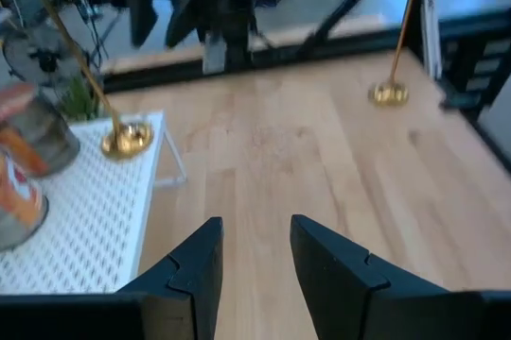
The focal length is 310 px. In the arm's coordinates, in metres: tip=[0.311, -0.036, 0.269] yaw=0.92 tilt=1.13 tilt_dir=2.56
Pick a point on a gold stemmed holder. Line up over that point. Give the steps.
Gold stemmed holder: pixel (127, 141)
Where the gripper would land: below the picture
Error right in the picture: about -0.146 m
Error up in the picture: about 0.215 m
Picture right, in the arm's axes = (cos(yaw), sin(yaw)) = (cos(0.92), sin(0.92)) = (0.606, 0.796)
Picture up, in the arm's axes = (-sin(yaw), cos(yaw)) = (-0.796, 0.606)
Move = error right * picture right + error up * picture up = -0.146 * (0.606, 0.796) + 0.215 * (-0.796, 0.606) = (-0.260, 0.014) m
Goal = tip + move = (0.311, -0.036) + (-0.260, 0.014) = (0.051, -0.022) m
Distance to move = sqrt((-0.260)^2 + 0.014^2) = 0.260 m
Lined up to begin with (within 0.02 m)? 0.260 >= 0.02, so no
